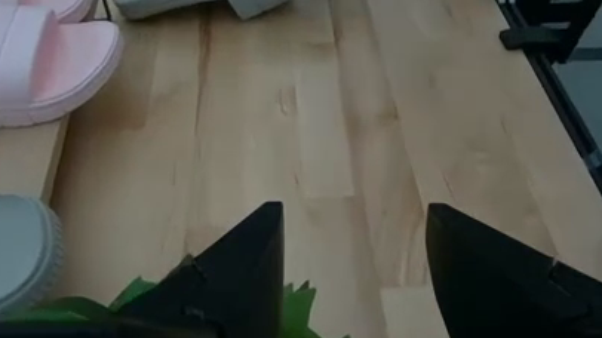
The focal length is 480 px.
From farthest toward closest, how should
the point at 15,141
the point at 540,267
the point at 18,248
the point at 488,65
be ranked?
the point at 488,65
the point at 15,141
the point at 18,248
the point at 540,267

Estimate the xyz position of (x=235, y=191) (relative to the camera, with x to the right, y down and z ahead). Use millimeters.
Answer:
(-53, 18, 393)

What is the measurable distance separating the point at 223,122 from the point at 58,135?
13.4 cm

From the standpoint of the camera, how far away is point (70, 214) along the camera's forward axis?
382 mm

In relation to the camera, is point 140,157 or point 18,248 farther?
point 140,157

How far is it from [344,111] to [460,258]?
36.4 centimetres

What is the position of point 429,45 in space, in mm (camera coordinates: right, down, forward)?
(135, -131, 498)

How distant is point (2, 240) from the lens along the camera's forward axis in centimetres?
28.9

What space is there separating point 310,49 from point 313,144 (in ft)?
0.41

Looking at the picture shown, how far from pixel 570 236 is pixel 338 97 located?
0.747 feet

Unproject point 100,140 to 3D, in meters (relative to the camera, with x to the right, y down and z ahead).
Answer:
(-0.177, -0.026, 0.426)

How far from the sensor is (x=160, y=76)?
1.551 feet

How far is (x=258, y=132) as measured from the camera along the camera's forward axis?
43.0 centimetres

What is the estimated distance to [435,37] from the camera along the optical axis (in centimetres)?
50.6

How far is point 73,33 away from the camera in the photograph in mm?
409

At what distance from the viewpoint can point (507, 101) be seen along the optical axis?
450mm

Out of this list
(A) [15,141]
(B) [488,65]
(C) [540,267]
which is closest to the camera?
(C) [540,267]

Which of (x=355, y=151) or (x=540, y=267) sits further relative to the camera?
(x=355, y=151)

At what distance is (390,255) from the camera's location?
0.36 meters

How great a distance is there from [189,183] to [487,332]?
0.34 meters

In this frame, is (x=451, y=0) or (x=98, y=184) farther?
(x=451, y=0)

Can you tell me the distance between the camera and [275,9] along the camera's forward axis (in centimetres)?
53.6

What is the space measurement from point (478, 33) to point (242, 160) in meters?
0.30
